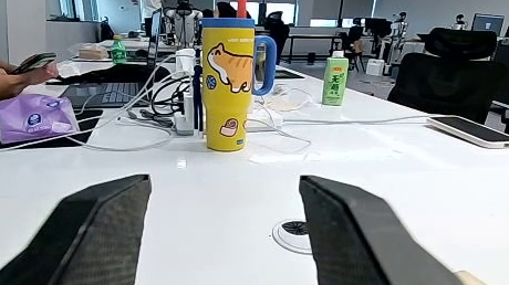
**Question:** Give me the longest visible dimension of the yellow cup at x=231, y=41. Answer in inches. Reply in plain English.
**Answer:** The length of the yellow cup at x=231, y=41 is about 8.1in.

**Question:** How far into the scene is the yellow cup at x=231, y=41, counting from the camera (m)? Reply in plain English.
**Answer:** The z-distance from the camera to the yellow cup at x=231, y=41 is 0.502m.

